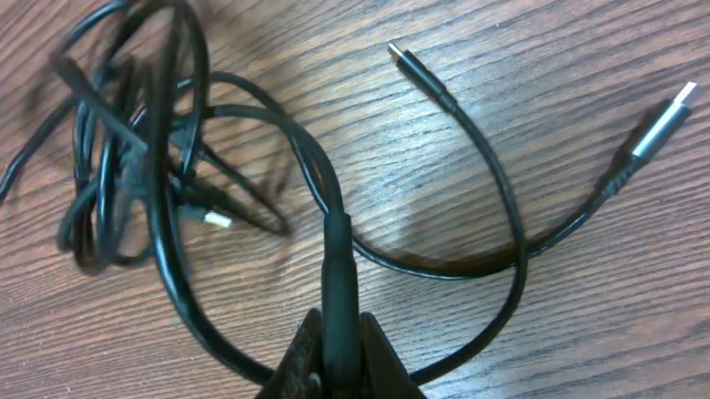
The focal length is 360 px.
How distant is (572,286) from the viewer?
5.94 inches

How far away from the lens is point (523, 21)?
14.6 centimetres

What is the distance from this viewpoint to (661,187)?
140 mm

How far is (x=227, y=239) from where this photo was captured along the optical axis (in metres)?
0.190

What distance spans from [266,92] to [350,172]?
0.189 feet

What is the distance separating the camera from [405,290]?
16.9 cm

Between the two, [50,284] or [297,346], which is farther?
[50,284]

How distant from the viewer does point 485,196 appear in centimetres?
15.6

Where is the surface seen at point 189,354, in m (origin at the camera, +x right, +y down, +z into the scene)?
(-0.093, 0.089, 0.204)

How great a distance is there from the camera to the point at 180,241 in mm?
198

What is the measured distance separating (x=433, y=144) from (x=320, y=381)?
0.393 feet

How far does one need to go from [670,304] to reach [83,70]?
1.013 feet

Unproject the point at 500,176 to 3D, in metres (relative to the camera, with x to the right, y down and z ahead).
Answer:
(0.064, -0.009, 0.153)

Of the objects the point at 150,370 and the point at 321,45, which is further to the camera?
the point at 150,370

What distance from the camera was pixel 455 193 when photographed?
6.27 inches

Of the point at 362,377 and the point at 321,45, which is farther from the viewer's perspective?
the point at 321,45

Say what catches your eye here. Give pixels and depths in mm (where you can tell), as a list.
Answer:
- cable (338, 278)
- silvery USB plug (666, 115): 133 mm
- small plug (405, 60): 157 mm

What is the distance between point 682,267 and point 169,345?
252 millimetres
